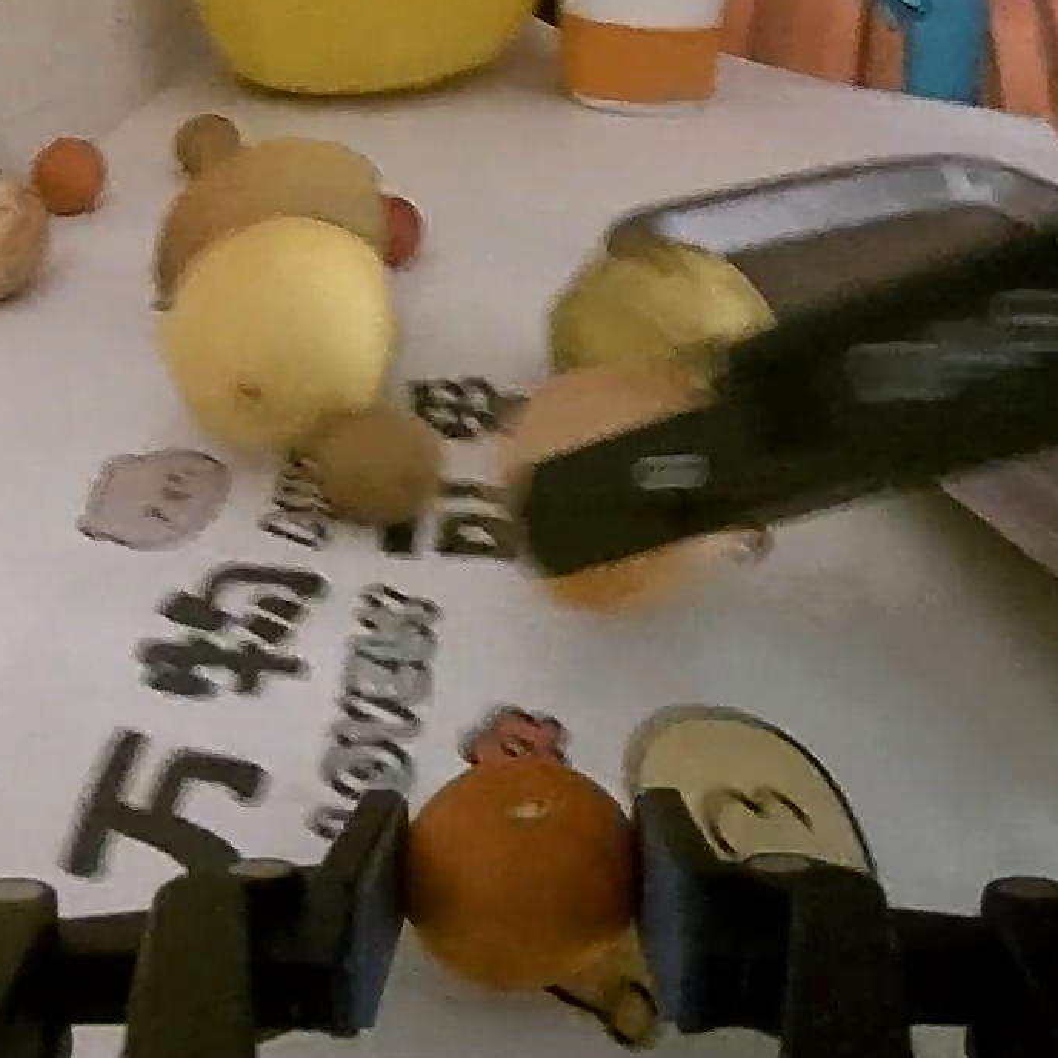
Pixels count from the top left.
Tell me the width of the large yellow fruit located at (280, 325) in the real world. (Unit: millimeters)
55 mm
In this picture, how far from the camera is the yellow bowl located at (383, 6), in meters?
Looks like 0.46 m.
